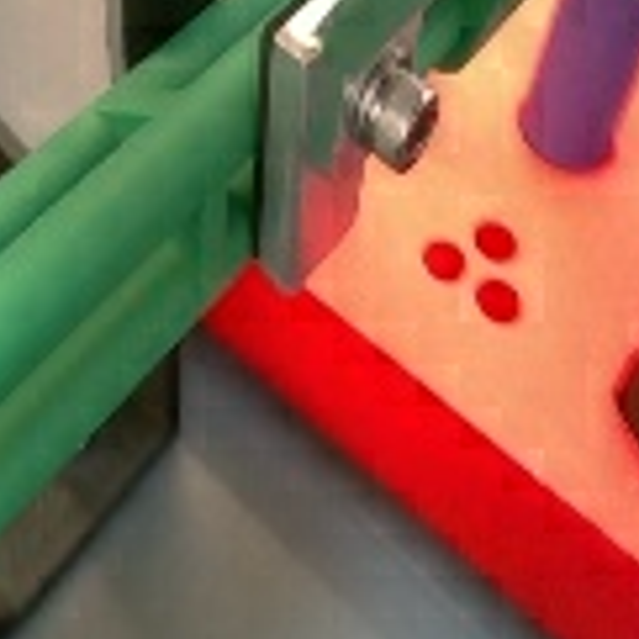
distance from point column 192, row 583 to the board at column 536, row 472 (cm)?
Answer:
11 cm.
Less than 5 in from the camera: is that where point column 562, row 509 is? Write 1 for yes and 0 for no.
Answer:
0
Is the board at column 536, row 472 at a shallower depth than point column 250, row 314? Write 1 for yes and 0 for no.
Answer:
1
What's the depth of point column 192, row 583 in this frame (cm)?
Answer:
27 cm.
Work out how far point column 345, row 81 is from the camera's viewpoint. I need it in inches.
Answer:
5 in.
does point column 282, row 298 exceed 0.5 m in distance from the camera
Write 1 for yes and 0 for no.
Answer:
0
